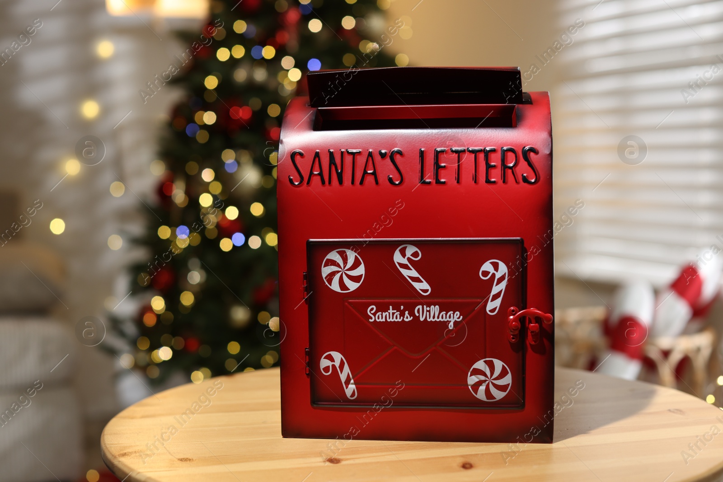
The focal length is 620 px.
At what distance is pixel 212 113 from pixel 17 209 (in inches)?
48.9

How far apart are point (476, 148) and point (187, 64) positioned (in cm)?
172

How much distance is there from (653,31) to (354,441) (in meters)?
1.78

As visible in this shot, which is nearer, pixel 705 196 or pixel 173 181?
pixel 705 196

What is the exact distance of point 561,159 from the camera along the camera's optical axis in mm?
2395

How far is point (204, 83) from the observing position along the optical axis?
2.14 m

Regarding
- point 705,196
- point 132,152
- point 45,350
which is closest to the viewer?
point 705,196

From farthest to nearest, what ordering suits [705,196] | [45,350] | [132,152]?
[132,152] > [45,350] > [705,196]

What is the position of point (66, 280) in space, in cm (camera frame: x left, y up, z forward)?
(136, -18, 285)

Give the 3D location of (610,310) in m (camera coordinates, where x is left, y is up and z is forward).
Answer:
(-0.77, -0.21, 1.91)

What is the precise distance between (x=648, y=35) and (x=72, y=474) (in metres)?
2.64

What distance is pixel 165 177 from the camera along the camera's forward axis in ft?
7.38

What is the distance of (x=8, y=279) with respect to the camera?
2.52 m

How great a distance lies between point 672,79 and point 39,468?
2636mm

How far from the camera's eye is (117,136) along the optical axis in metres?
2.85

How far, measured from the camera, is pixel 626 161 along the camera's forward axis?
211 cm

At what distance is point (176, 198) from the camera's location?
2223 mm

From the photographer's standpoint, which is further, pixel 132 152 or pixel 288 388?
pixel 132 152

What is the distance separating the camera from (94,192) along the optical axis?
2.89m

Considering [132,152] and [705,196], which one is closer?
[705,196]

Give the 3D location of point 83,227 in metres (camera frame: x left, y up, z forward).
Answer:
(1.30, 0.06, 2.89)

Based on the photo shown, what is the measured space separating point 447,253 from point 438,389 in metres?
0.18

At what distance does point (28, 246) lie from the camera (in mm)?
2754
